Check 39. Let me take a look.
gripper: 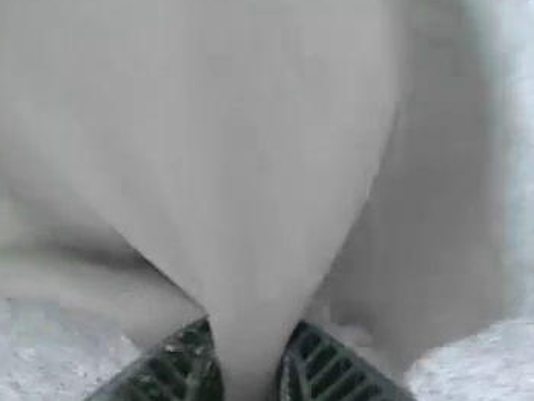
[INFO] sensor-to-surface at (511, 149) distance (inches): 8.5
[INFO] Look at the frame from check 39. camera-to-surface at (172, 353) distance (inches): 4.3
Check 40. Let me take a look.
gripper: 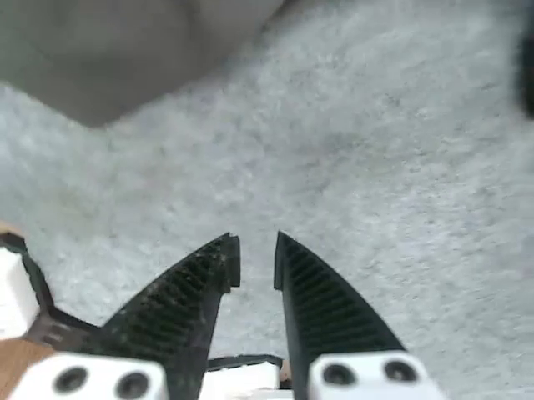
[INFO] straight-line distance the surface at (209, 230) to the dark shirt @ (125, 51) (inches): 3.5
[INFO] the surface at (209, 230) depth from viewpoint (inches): 7.4
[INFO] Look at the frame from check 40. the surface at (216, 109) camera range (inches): 5.8
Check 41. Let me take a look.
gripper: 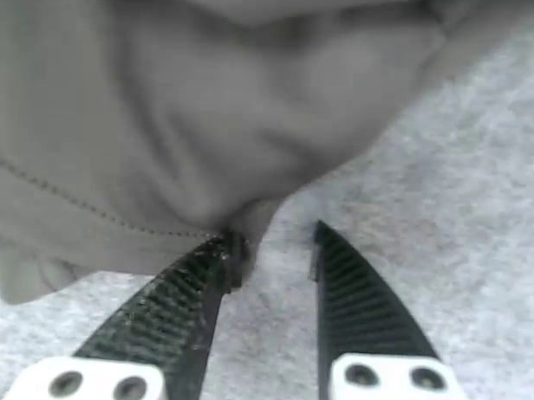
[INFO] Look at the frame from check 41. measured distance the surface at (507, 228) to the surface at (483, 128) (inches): 1.4
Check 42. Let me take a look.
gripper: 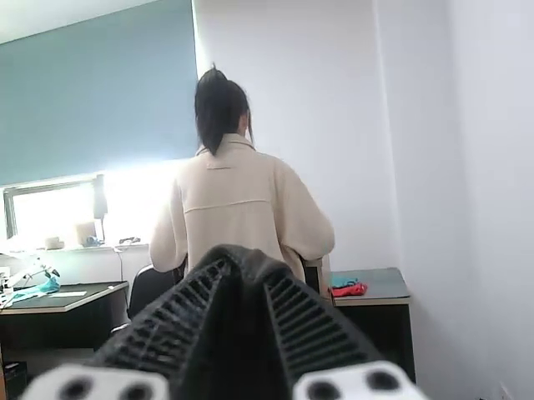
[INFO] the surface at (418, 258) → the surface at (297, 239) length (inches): 37.7
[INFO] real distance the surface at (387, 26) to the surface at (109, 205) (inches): 79.2
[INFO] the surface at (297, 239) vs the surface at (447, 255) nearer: surface at (297, 239)
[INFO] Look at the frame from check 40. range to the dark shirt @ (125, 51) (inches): 5.3
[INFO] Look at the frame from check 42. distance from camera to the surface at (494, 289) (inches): 60.8
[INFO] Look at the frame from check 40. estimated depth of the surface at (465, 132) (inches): 5.8
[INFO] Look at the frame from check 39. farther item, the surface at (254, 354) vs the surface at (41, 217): surface at (41, 217)
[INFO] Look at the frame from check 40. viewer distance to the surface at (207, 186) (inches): 6.7
